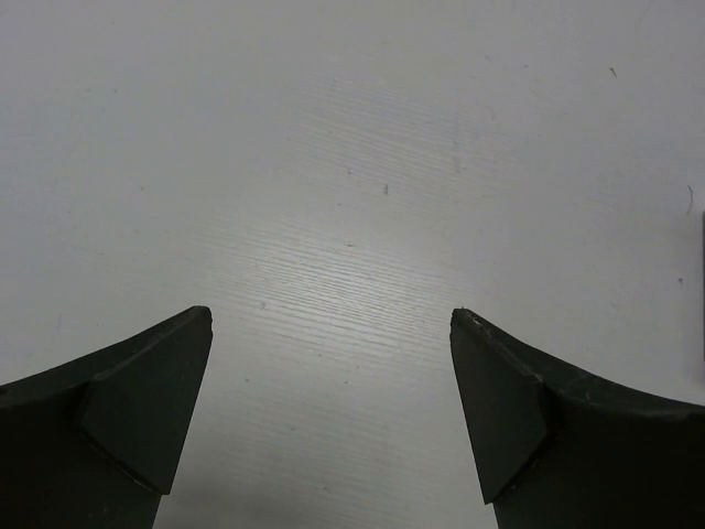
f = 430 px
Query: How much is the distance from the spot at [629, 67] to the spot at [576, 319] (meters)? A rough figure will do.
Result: 0.25
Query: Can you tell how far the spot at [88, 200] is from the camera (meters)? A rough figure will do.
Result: 0.29
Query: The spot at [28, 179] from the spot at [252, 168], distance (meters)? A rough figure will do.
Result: 0.15
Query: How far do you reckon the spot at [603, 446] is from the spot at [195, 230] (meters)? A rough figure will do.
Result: 0.28
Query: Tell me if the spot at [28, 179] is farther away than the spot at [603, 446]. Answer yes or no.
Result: yes
